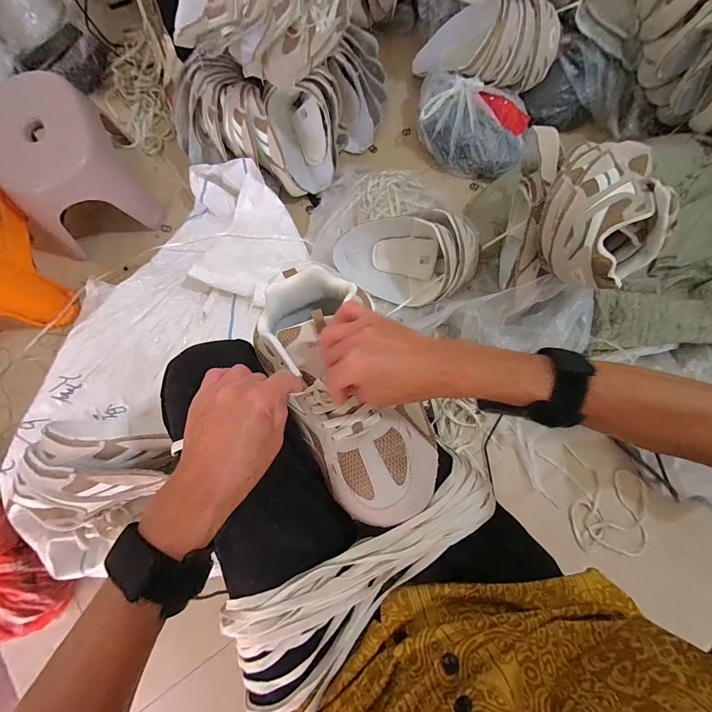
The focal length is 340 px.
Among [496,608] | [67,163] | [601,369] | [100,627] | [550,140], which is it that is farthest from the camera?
[67,163]

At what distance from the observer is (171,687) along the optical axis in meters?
0.607

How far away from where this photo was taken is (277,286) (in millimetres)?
352

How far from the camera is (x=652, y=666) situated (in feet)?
0.680

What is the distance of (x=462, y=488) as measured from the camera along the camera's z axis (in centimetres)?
33.6

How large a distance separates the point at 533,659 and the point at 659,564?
0.586 meters

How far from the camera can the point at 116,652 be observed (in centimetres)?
17.0

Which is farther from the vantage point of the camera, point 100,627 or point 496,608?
point 496,608

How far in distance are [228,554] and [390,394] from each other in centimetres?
20.4

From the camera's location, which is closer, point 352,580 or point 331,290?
point 352,580

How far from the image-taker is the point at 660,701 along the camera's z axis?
18.4 cm

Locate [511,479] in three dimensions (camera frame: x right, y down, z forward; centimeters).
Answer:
(31.1, 24.8, 68.1)

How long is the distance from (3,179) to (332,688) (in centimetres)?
95.0

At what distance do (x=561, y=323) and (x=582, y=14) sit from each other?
70.6 centimetres

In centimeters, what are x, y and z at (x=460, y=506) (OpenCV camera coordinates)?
(9.9, 14.3, 32.5)

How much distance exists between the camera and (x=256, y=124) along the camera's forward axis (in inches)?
27.86

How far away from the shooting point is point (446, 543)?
31.1 centimetres

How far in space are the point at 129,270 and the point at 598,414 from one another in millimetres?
895

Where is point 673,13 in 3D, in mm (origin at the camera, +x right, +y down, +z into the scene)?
(616, -665, 661)

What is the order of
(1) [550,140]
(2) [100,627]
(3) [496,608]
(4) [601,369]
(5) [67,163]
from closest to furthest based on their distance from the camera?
(2) [100,627], (4) [601,369], (3) [496,608], (1) [550,140], (5) [67,163]

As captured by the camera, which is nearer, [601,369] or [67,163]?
[601,369]

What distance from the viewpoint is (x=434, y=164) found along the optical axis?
833 millimetres

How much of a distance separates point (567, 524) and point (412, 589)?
0.516m
